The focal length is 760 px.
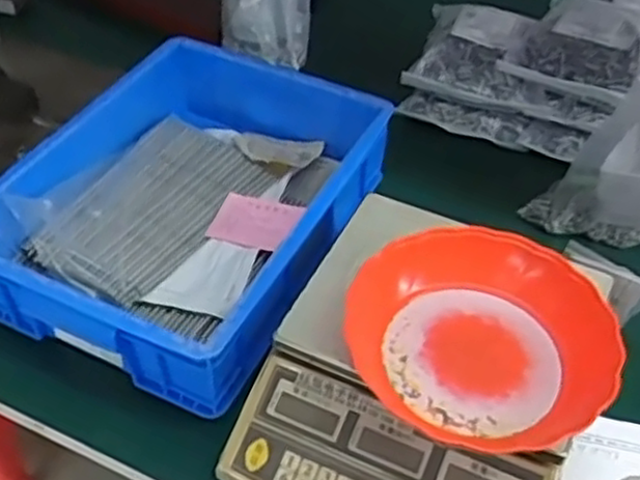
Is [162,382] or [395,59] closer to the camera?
[162,382]

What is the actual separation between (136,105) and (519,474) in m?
0.574

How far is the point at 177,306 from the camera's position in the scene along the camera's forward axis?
2.432 feet

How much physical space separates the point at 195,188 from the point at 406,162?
0.300m

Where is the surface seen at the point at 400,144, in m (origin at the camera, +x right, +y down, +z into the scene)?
(0.105, -0.123, 0.984)

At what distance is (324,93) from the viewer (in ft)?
2.889

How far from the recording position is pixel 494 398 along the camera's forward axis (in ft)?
1.920

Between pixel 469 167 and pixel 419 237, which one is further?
pixel 469 167

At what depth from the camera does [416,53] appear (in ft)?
4.735

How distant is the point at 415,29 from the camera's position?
4.586ft

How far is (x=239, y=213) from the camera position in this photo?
0.820m

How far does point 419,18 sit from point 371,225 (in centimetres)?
79.0

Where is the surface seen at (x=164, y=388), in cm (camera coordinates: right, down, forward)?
(-14.3, 13.6, 70.3)

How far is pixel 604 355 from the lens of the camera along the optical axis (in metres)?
0.549

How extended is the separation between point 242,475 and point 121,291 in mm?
224

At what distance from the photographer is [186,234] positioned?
0.798 metres

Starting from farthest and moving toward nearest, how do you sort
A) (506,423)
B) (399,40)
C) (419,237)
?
(399,40)
(419,237)
(506,423)

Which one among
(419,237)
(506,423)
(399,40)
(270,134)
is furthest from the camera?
(399,40)

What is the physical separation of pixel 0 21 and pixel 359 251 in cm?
67.7

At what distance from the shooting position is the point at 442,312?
0.638 metres

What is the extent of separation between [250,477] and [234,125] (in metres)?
0.491

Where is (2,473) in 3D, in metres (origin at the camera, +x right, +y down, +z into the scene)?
(-0.512, 0.377, 1.241)

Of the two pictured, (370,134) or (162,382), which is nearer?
(162,382)
